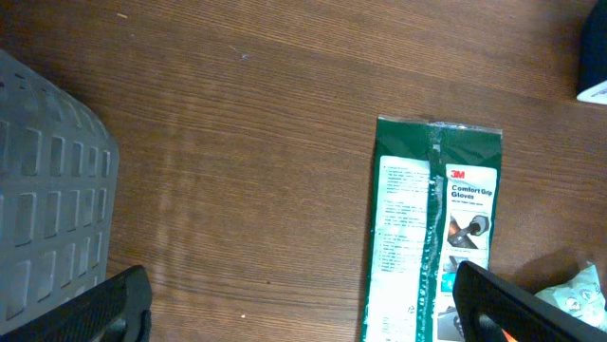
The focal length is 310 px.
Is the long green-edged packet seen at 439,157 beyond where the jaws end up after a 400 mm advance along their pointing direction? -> No.
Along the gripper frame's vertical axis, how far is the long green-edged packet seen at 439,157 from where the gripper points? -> Shift 58 mm down.
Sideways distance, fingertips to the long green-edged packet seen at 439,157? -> That's 144 mm to the right.
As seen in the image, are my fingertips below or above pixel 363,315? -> In the image, the fingertips are above pixel 363,315.
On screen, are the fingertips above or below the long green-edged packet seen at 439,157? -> In the image, the fingertips are below the long green-edged packet seen at 439,157.
